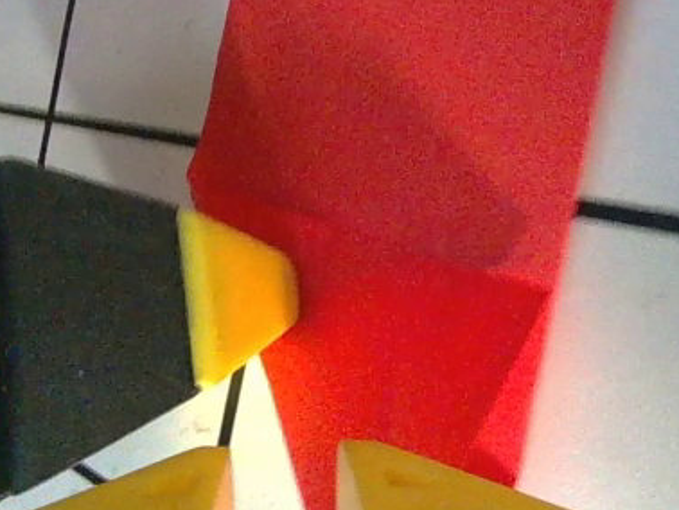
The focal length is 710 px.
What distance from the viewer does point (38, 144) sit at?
226 mm

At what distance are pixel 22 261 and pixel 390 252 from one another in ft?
0.243

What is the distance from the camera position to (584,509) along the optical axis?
13.0cm

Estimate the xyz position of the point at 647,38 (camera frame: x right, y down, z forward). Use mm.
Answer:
(54, -38, 127)

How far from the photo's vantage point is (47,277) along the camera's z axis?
4.81 inches

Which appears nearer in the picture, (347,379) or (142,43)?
(347,379)

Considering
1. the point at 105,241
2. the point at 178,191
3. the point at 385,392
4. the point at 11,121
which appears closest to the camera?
the point at 105,241

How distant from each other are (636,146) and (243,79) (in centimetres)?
9.5

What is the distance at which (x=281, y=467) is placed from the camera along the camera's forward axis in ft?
0.544

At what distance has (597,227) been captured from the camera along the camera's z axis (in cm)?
13.1

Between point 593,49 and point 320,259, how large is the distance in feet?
0.231

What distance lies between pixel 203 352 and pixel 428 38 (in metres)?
0.080

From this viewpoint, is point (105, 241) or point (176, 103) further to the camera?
point (176, 103)

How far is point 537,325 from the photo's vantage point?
13.5cm

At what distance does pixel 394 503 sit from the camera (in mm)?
74

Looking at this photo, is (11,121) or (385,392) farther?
(11,121)

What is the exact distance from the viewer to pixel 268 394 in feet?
0.554

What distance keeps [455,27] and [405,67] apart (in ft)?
0.043

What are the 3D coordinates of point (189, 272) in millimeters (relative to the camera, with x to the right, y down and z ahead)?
(-28, 3, 133)

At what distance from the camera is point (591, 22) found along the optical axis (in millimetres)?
133

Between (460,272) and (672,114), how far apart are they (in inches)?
1.84

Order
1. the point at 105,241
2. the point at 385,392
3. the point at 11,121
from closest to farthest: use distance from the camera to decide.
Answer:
the point at 105,241, the point at 385,392, the point at 11,121

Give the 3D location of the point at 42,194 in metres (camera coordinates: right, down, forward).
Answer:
(-0.054, -0.011, 0.123)
